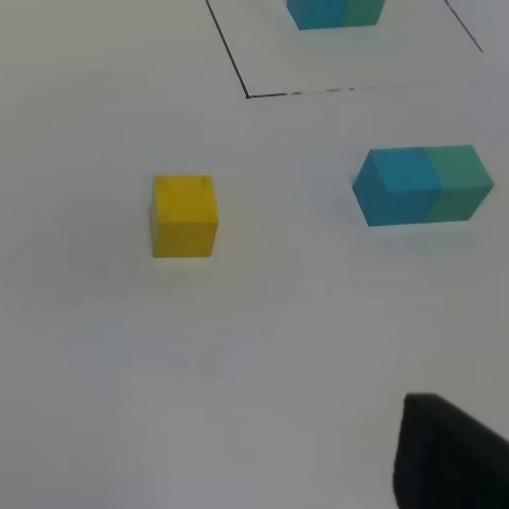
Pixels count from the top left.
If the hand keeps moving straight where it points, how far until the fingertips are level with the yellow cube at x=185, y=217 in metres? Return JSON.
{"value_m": 0.287}

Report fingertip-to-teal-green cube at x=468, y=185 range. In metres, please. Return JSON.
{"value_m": 0.393}

